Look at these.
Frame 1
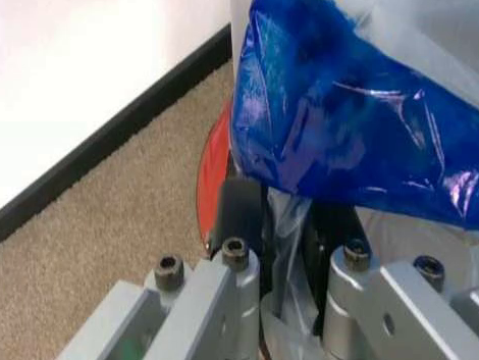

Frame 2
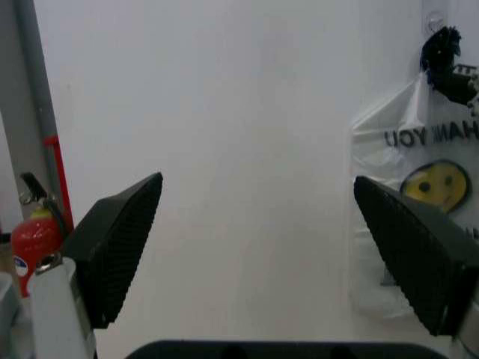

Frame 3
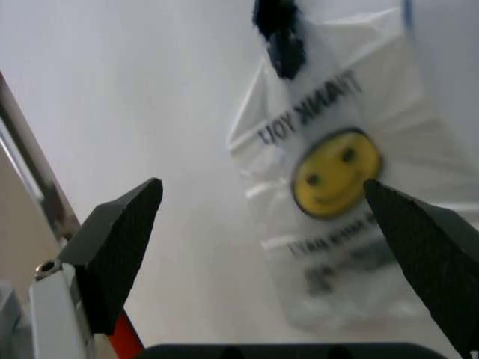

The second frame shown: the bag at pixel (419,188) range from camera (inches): 17.7
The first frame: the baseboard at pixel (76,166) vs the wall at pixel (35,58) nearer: wall
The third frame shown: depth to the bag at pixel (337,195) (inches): 13.4
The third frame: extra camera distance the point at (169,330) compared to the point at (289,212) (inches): 17.2
